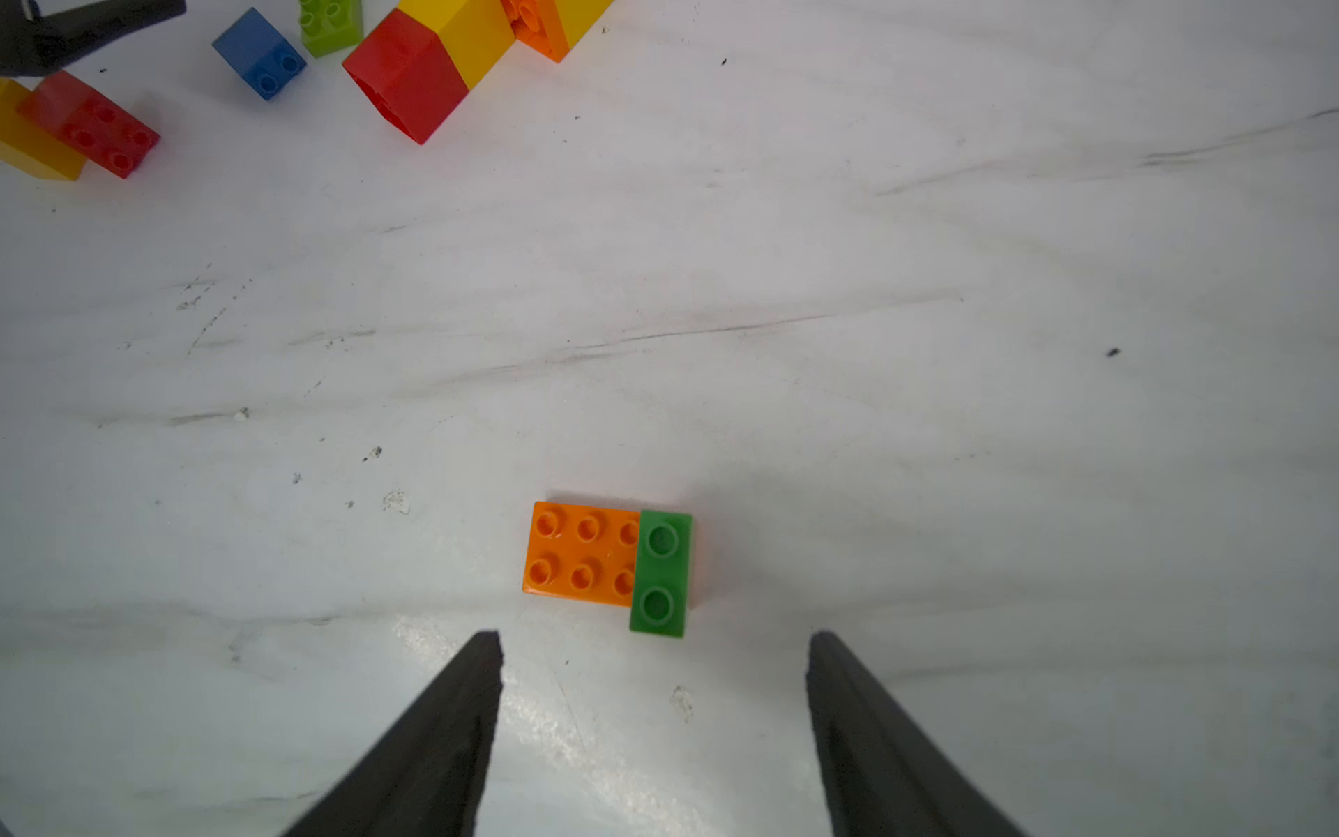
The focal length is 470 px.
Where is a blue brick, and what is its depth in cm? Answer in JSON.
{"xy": [253, 47], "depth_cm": 25.7}
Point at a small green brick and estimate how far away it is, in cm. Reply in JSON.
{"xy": [337, 36], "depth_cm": 26.7}
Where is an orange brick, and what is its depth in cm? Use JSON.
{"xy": [583, 542], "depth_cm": 17.3}
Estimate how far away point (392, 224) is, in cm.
23.6
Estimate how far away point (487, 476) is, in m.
0.20
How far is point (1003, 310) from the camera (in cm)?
18.5
